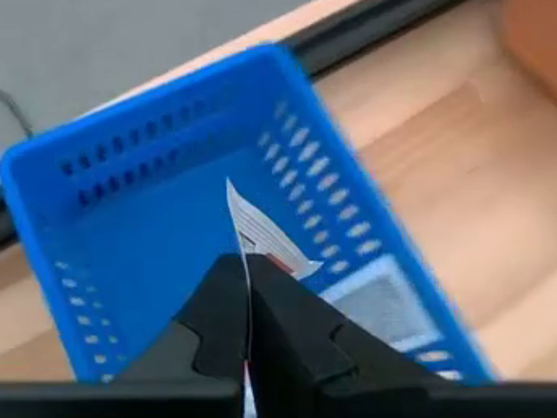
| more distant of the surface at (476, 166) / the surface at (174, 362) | The surface at (476, 166) |
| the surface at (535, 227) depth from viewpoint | 10.0 inches |
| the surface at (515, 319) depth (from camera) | 9.4 inches |
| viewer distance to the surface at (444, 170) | 10.0 inches |
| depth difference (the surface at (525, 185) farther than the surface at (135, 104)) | 3.3 inches |
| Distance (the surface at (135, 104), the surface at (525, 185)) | 7.2 inches |
